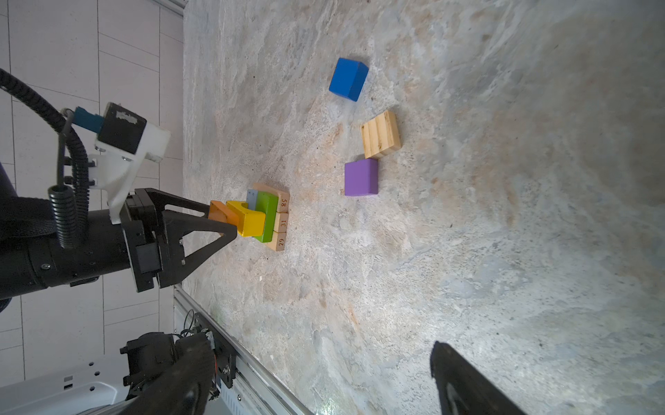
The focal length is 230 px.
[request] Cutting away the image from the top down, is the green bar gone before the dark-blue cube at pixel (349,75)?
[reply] no
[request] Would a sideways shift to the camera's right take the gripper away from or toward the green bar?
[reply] away from
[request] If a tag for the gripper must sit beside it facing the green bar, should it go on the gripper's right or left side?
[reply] left
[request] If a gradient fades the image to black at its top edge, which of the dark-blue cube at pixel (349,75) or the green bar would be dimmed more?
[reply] the dark-blue cube
